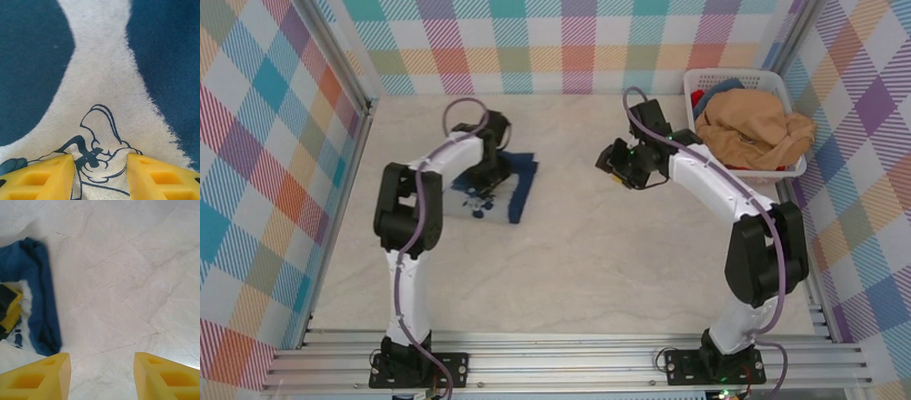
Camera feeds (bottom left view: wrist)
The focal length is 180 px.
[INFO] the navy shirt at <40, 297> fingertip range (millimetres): 241
